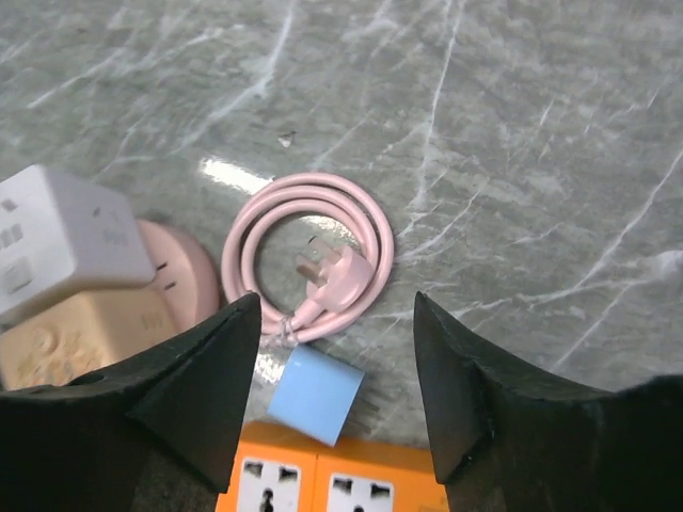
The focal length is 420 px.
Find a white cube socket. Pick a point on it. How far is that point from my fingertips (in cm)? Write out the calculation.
Where the fingertips would meet: pixel (334, 305), depth ≈ 14.9 cm
White cube socket: pixel (69, 235), depth ≈ 19.0 cm
Ahead = object depth − fingertip depth = 19.0 − 14.9 = 4.1 cm
Right of the fingertips ≈ -12.3 cm
Down from the fingertips ≈ -2.7 cm
Distance = √(ahead² + right² + down²) = √(4.1² + (-12.3)² + (-2.7)²) = 13.2 cm
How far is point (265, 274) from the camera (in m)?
0.265
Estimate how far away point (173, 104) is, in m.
0.284
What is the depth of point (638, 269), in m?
0.233
